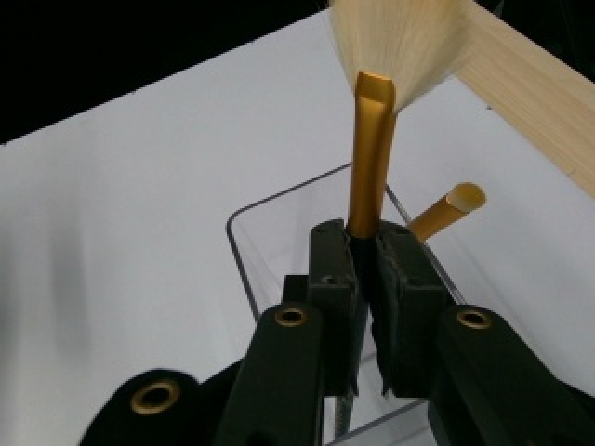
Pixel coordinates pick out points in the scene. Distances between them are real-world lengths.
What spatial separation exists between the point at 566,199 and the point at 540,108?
0.357 ft

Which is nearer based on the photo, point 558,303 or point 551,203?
point 558,303

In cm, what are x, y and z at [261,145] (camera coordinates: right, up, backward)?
(-2.8, 6.0, -31.7)

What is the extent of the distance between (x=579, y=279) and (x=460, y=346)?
0.650ft

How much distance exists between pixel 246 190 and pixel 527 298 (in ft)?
0.63

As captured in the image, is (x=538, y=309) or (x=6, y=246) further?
(x=6, y=246)

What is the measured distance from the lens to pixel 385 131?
85mm

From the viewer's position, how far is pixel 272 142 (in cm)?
31.7

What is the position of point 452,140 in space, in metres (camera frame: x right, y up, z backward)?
(0.111, 0.059, -0.282)

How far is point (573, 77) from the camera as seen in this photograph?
1.056 feet

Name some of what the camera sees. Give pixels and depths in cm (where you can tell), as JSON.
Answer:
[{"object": "wooden strip", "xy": [594, 140], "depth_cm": 28.4}, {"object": "clear acrylic organizer", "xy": [240, 244]}, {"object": "makeup brush", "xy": [372, 158], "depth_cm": 8.8}]

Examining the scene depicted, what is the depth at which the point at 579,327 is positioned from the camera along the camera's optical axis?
0.653ft

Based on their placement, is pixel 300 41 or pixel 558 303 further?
pixel 300 41

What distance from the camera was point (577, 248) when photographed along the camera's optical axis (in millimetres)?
222

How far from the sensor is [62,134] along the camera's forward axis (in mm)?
378

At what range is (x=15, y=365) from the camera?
0.26 metres

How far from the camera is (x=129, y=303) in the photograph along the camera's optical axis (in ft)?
0.87

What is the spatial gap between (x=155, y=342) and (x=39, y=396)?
7.2 centimetres
